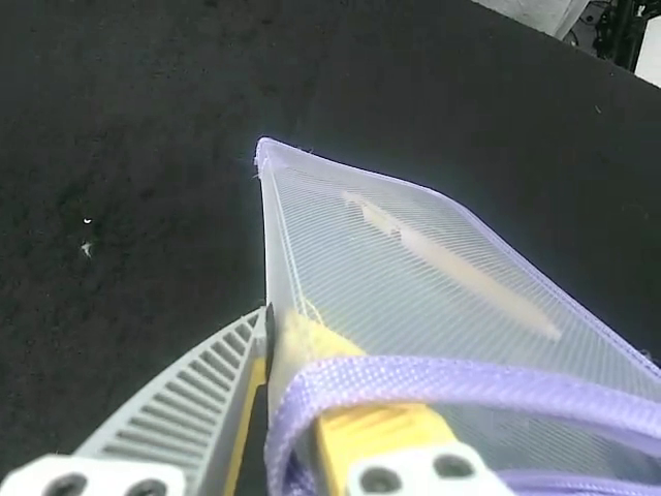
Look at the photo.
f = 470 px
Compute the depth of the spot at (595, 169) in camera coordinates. Roughly 32.5 cm.
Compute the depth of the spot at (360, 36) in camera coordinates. Roughly 32.2 cm.
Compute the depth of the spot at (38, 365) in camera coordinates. Roughly 26.4 cm.
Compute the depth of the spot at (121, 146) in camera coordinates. Roughly 29.1 cm.
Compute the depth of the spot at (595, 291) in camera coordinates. Roughly 31.0 cm.
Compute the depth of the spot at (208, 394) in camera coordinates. Roughly 9.3 cm.
